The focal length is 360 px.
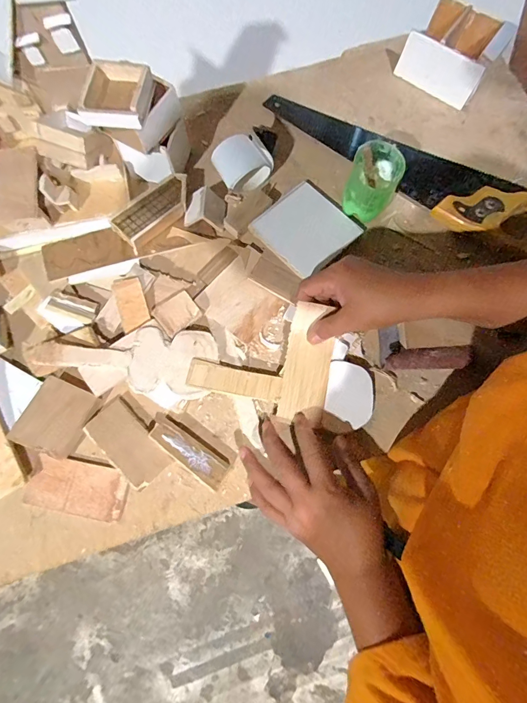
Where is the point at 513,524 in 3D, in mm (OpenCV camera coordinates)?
(152, 106, 220)

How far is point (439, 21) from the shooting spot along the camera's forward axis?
1.714 ft

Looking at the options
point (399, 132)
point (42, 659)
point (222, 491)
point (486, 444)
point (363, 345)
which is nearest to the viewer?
point (486, 444)

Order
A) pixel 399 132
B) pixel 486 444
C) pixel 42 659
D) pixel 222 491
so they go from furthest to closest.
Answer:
pixel 42 659
pixel 399 132
pixel 222 491
pixel 486 444

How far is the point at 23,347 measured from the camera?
1.361 feet

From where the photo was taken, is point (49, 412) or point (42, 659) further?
point (42, 659)

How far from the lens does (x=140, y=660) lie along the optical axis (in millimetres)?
1068

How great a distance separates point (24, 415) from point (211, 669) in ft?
3.627

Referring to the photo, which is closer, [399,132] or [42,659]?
[399,132]

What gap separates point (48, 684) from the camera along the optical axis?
104.5cm

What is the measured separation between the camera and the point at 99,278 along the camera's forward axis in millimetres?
429

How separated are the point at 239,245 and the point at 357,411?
0.243m

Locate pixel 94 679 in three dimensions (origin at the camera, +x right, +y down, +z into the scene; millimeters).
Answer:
(-492, 953, 1051)

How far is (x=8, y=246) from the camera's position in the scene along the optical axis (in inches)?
17.35

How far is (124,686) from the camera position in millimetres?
1049

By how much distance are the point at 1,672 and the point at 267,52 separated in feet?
5.989

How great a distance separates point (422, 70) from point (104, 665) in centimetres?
157.9

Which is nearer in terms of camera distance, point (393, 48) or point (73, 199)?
point (73, 199)

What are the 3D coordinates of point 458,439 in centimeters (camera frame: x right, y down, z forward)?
(15.7, 7.1, 29.1)

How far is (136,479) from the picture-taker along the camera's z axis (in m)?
0.369

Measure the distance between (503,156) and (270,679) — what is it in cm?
138.7

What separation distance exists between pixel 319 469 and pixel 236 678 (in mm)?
1110

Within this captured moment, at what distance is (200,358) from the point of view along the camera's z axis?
1.295ft
